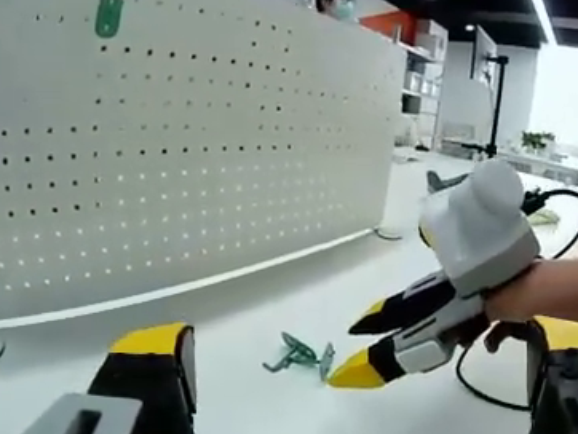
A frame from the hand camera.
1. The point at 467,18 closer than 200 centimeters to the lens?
No.
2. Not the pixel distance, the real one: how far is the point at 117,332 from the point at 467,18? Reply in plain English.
The distance of the point at 117,332 from the point at 467,18 is about 575.4 centimeters.
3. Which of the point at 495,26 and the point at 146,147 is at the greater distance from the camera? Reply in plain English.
Of the pair the point at 495,26 and the point at 146,147, the one farther out is the point at 495,26.
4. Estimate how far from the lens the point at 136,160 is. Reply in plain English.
The camera's distance to the point at 136,160 comes out to 33.0 centimeters.
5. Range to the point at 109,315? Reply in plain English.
The point at 109,315 lies at roughly 34.4 centimeters from the camera.
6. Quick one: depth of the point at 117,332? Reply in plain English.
The camera depth at the point at 117,332 is 32.1 centimeters.
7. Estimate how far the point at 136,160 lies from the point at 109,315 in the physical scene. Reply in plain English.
The estimated distance from the point at 136,160 to the point at 109,315 is 18.0 centimeters.
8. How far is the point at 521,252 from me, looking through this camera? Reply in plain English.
The point at 521,252 appears at a camera distance of 17.1 centimeters.
